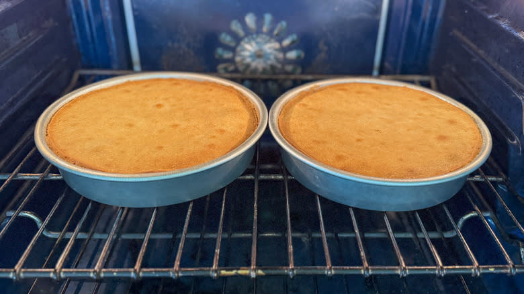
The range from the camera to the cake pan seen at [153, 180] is 0.551 metres.
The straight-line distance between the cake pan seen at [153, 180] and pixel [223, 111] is 0.162 metres.
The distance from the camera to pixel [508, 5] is 0.644 metres.
